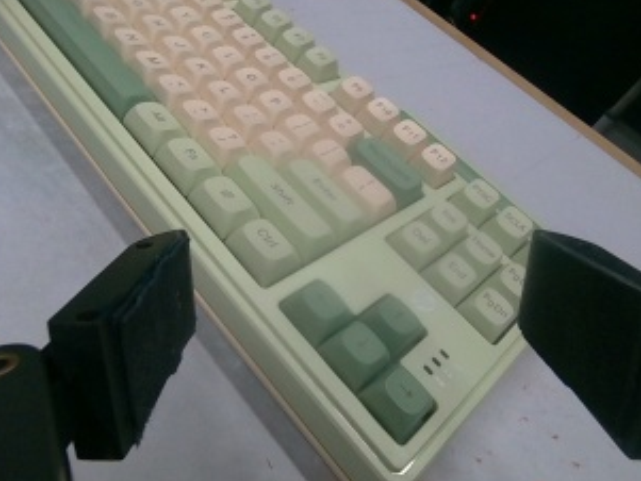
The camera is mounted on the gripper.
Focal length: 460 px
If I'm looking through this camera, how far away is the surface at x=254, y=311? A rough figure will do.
about 151 mm

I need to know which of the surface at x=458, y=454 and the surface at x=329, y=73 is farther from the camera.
the surface at x=329, y=73

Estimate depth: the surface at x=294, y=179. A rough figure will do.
about 187 mm

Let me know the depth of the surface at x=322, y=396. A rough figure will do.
about 139 mm

